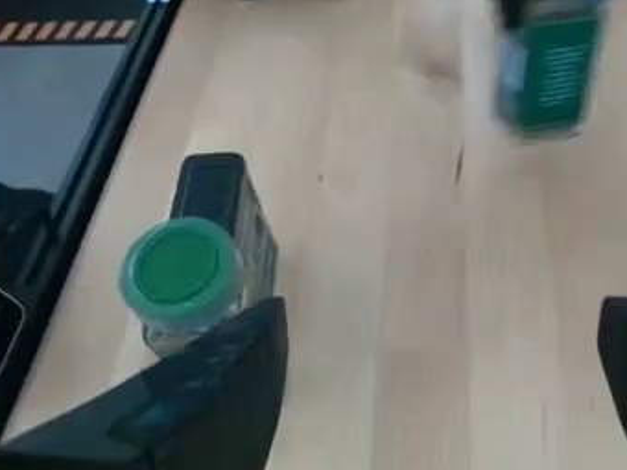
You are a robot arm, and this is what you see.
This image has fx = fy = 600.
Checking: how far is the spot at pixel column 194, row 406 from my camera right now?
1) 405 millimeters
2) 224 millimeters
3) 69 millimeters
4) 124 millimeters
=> 3)
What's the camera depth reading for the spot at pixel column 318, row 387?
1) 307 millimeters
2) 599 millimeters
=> 1)
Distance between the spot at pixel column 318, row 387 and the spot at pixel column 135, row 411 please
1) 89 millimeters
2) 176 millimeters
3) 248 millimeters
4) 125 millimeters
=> 3)
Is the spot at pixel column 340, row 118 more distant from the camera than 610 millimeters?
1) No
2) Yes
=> 1)
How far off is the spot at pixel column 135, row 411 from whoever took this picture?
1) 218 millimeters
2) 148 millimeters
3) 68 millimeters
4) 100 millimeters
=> 3)
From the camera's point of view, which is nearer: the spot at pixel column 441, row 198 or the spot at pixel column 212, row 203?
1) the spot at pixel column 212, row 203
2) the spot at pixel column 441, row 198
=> 1)
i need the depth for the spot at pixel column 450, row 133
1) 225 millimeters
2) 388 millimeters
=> 2)
